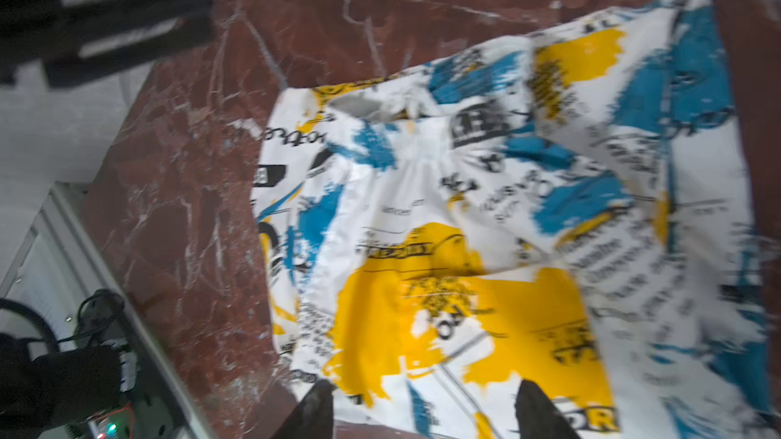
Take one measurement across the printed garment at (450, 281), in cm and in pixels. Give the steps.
Real size: about 31.8 cm
Endpoints: (272, 309), (754, 236)
Size in pixels = sqrt((754 - 272)^2 + (309 - 236)^2) = 487 px
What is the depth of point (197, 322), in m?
0.323
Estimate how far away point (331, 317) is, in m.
0.207
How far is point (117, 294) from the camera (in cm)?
37.2
